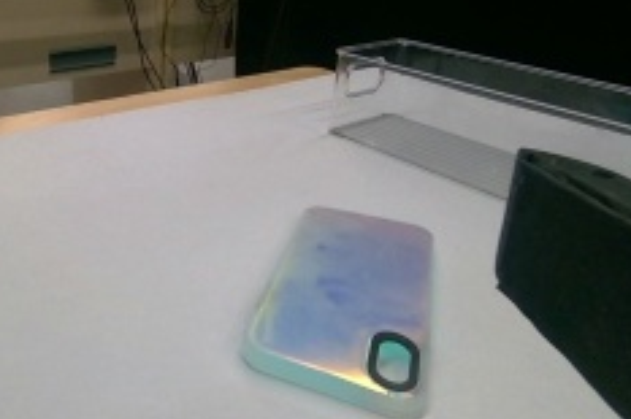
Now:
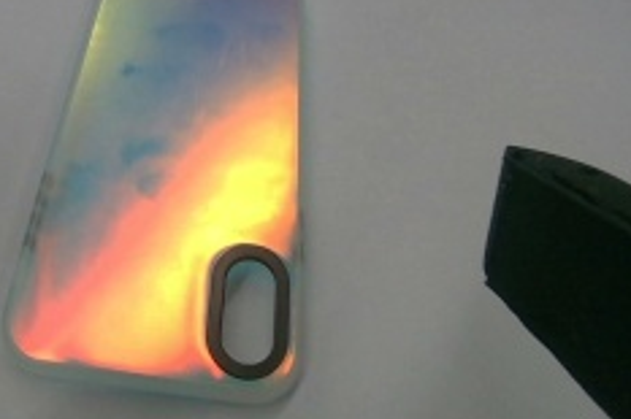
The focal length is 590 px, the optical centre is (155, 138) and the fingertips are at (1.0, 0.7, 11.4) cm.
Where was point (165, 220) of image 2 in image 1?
[344, 312]
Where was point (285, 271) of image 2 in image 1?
[417, 349]
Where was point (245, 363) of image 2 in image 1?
[390, 380]
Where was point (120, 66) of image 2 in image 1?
[316, 244]
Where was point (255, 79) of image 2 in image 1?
[401, 266]
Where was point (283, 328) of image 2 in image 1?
[414, 374]
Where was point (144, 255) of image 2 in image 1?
[331, 323]
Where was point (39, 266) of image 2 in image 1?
[267, 315]
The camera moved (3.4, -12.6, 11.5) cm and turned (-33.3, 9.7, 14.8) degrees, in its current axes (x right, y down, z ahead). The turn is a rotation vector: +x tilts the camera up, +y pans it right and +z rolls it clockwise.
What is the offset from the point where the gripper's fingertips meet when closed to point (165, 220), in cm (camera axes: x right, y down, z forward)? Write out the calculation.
Same point in image 1: (344, 312)
Lens distortion: small
Without the rotation = (344, 312) rotated by (33.3, -9.7, -14.8) degrees = (232, -79)
Disparity in y = -79 - 220 = -299 px
Pixels from centre = -79 - 138 = -217 px
Depth = (focal length · move down - pixels from centre · move ahead) / disparity = (590 · (-12.6) - (-217) · 11.5) / (-299) = (-7434 - (-2495.5)) / (-299) = -4938.5 / (-299) = 16.5 cm
Right of the camera = (x - centre x) · depth / focal length = (165 - 155) · 16.5 / 590 = 0.3 cm
Down from the camera = (y - centre y) · depth / focal length = (220 - 138) · 16.5 / 590 = 2.3 cm
From the fingertips = (right, down, depth) - fingertips = (0.3, 2.3, 16.5) - (1.0, 0.7, 11.4) = (-0.7, 1.6, 5.1) cm
Would closing now pinch that exact spot? no
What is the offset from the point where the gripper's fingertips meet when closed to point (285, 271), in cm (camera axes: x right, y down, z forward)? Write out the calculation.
Same point in image 1: (417, 349)
Lens distortion: small
Without the rotation = (417, 349) rotated by (33.3, -9.7, -14.8) degrees = (301, -61)
Disparity in y = -61 - 271 = -332 px
Pixels from centre = -61 - 138 = -199 px
Depth = (focal length · move down - pixels from centre · move ahead) / disparity = (590 · (-12.6) - (-199) · 11.5) / (-332) = (-7434 - (-2288.5)) / (-332) = -5145.5 / (-332) = 15.5 cm
Right of the camera = (x - centre x) · depth / focal length = (285 - 155) · 15.5 / 590 = 3.4 cm
Down from the camera = (y - centre y) · depth / focal length = (271 - 138) · 15.5 / 590 = 3.5 cm
From the fingertips = (right, down, depth) - fingertips = (3.4, 3.5, 15.5) - (1.0, 0.7, 11.4) = (2.4, 2.8, 4.1) cm
Would closing now pinch that exact spot? no
